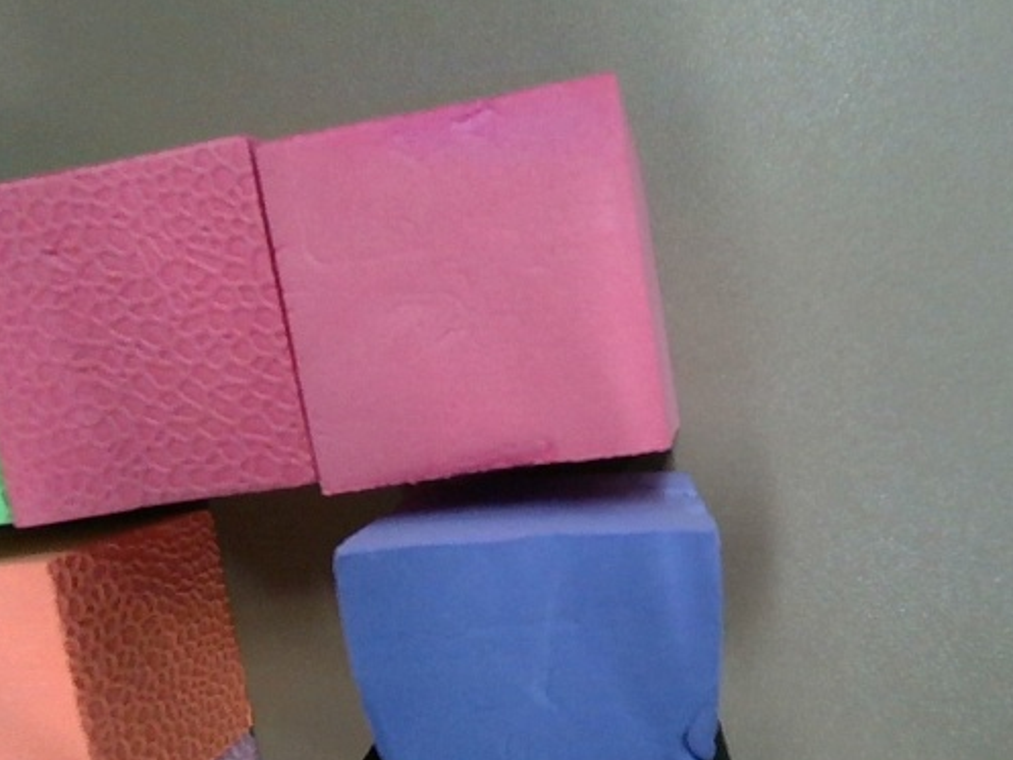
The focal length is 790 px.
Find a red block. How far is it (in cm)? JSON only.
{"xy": [467, 280], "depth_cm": 12.7}
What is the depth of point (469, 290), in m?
0.127
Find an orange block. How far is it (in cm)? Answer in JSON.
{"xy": [70, 687], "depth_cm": 14.6}
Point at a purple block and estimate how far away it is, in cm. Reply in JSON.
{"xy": [541, 667], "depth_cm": 12.2}
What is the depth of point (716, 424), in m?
0.183
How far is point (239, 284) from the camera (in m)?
0.131
